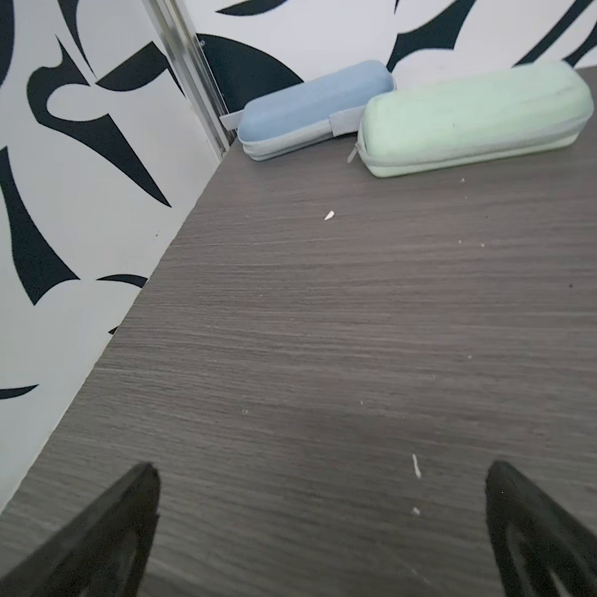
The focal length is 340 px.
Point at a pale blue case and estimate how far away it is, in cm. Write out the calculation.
Position in the image: (311, 112)
Edge pixels: (238, 138), (394, 84)
Size in the image = √((394 − 238)² + (138 − 84)²) = 165 px
True size ≈ 17.6 cm
Distance from the camera = focal length × true size / size in the image = 340 × 17.6 / 165 = 36.3 cm
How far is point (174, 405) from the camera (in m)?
0.215
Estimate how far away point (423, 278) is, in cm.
21.9
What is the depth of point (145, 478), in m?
0.089
